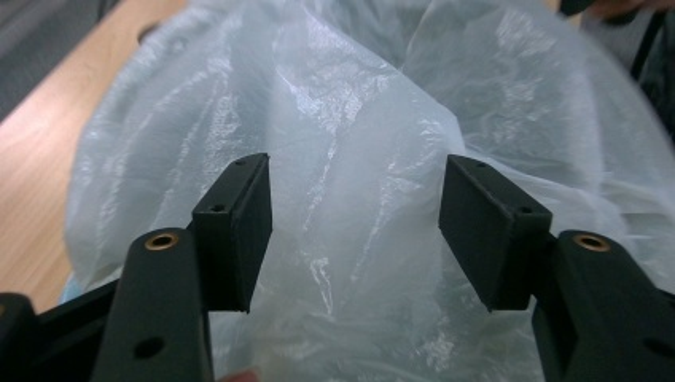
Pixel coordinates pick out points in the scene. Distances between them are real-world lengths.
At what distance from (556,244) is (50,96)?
0.517m

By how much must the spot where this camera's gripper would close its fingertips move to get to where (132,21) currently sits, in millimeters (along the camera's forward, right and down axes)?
(350, -278, -222)

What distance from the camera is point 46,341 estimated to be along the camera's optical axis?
61mm

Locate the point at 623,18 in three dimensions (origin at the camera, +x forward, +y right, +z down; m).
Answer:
(0.287, 0.239, -0.144)

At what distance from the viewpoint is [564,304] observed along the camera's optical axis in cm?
6.3

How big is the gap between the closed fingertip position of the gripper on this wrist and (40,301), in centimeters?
33.5

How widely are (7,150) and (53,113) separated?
0.190ft

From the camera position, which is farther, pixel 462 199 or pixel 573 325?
pixel 462 199

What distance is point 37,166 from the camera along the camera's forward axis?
0.356 meters

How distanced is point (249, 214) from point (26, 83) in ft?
5.509

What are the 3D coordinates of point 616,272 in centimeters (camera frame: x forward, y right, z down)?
(6.2, 5.1, 1.5)

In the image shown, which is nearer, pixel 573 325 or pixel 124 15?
pixel 573 325

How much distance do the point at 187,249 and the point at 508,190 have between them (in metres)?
0.075

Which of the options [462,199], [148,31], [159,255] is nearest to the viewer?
[159,255]

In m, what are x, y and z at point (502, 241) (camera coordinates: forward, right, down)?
(0.077, 0.037, 0.011)

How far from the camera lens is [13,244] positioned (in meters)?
0.318

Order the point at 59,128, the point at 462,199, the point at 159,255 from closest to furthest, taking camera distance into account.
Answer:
the point at 159,255 < the point at 462,199 < the point at 59,128

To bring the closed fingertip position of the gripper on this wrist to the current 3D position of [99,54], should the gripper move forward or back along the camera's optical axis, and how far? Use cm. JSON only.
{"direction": "forward", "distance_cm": 32.2}

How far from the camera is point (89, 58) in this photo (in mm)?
427

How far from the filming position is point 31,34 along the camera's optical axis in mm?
1382

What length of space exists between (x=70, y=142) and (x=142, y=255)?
39.7cm

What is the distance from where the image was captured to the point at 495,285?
79 mm

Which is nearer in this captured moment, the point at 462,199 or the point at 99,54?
the point at 462,199

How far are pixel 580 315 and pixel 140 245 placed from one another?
0.082 meters

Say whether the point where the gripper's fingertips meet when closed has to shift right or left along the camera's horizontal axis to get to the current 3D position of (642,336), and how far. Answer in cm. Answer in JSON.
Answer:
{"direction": "right", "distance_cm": 3.9}

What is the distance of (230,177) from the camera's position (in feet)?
0.298

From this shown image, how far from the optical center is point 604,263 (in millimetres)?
65
